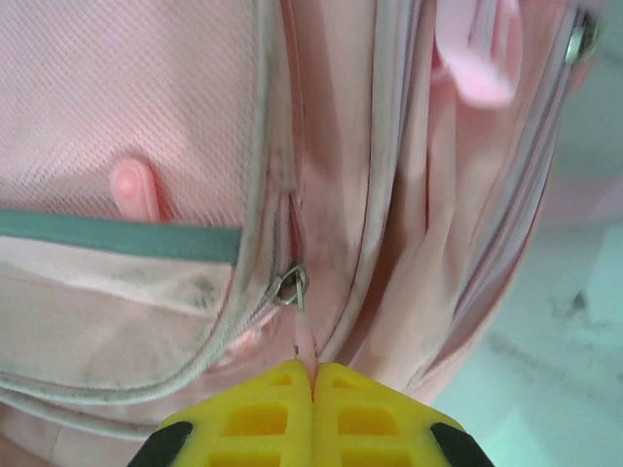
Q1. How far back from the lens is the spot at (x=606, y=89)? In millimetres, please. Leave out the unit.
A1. 156

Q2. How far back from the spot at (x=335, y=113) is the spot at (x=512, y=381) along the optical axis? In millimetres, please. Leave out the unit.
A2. 54

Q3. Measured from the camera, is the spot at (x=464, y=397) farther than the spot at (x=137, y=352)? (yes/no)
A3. yes

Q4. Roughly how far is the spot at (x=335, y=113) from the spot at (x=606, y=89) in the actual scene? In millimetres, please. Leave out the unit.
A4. 127

